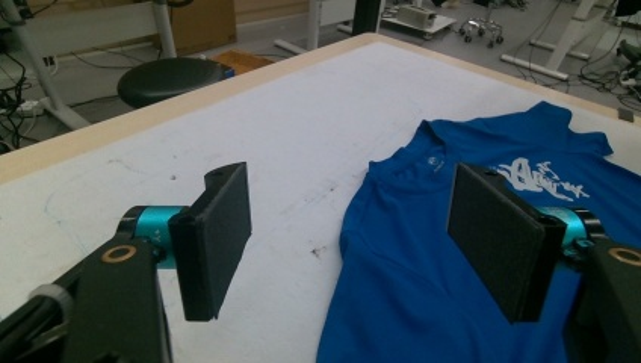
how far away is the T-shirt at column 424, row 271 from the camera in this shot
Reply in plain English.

0.250 metres, roughly.

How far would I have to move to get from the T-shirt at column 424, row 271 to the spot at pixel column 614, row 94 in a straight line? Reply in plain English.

About 2.801 metres.

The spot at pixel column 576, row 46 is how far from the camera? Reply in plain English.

It's 2.698 metres away.

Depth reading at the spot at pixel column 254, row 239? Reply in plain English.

0.266 metres, roughly.

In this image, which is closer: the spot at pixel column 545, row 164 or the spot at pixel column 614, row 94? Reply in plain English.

Should be the spot at pixel column 545, row 164.

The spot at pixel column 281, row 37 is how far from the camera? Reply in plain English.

It's 2.514 metres away.

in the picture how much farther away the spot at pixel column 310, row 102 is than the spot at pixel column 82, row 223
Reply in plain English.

Depth difference is 0.184 metres.

